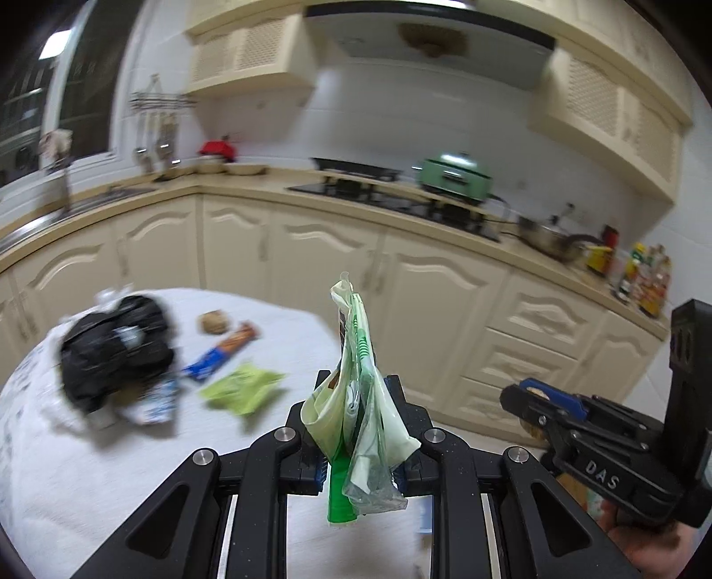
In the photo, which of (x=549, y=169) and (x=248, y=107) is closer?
(x=549, y=169)

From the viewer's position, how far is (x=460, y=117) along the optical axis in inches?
42.56

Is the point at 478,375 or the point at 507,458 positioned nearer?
the point at 507,458

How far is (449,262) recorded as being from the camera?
85.4 centimetres

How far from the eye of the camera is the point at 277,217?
3.213 ft

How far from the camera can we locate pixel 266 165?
1450 millimetres

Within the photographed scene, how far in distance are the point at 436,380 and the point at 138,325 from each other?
1.041 meters

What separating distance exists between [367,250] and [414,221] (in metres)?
0.190

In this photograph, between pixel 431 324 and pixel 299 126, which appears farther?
pixel 299 126

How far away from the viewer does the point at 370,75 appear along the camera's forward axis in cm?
110.2

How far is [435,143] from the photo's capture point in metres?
1.188

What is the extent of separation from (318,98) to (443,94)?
67.6cm

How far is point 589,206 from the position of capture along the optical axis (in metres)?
1.028

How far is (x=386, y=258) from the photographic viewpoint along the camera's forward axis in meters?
0.920

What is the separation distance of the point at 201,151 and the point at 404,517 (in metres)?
1.969

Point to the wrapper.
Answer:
(361,401)

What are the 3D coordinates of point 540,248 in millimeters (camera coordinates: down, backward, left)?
(-251, -928, -707)

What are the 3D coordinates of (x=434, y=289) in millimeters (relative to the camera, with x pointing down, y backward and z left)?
(-77, -912, -249)
